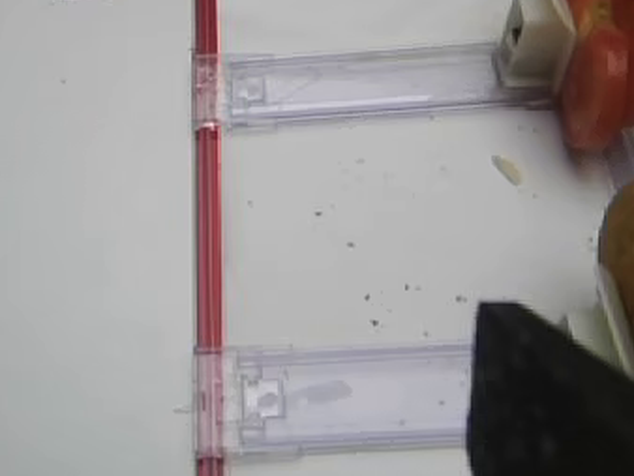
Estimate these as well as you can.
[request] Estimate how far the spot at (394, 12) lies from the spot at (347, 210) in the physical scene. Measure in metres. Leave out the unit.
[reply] 0.108
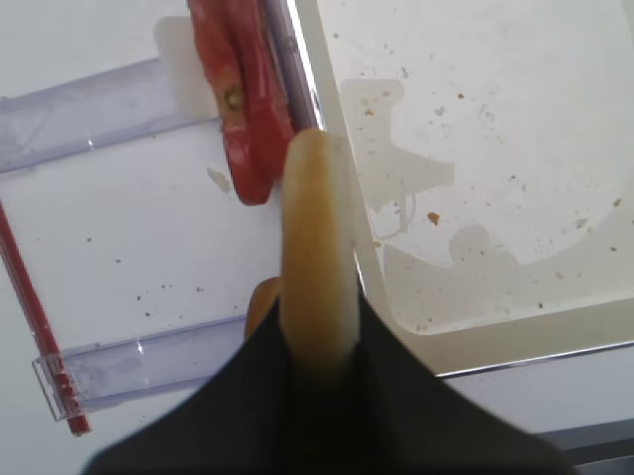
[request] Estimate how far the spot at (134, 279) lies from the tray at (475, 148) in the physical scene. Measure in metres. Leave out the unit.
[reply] 0.189
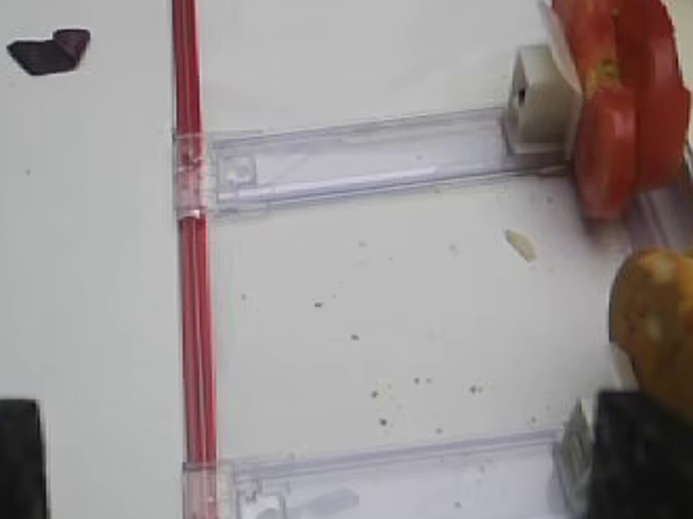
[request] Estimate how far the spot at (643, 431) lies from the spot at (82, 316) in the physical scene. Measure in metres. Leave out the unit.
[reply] 0.298
